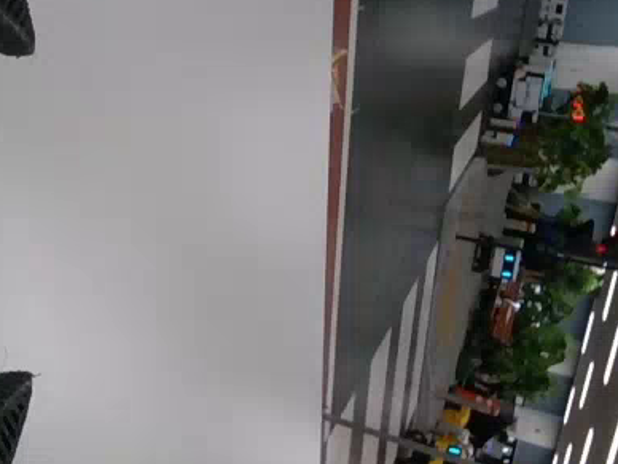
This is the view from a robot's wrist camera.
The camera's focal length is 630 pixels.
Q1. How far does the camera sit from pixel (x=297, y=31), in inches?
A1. approximately 18.2 in

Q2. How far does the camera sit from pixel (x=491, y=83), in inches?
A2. approximately 333.0 in

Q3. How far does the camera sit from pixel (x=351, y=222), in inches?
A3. approximately 149.8 in

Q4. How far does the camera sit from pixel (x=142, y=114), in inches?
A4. approximately 12.3 in

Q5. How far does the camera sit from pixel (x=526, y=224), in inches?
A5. approximately 369.1 in

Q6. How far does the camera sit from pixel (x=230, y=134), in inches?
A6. approximately 15.8 in

